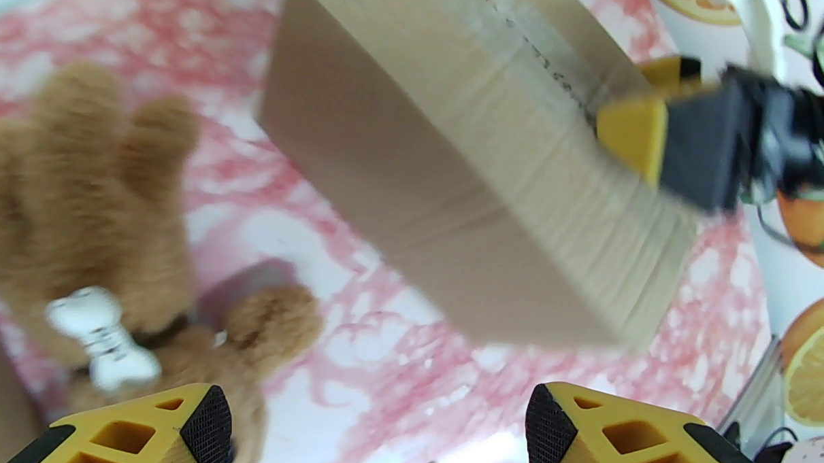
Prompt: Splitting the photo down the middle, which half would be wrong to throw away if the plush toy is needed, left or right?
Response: left

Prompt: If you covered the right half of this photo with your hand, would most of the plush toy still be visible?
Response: yes

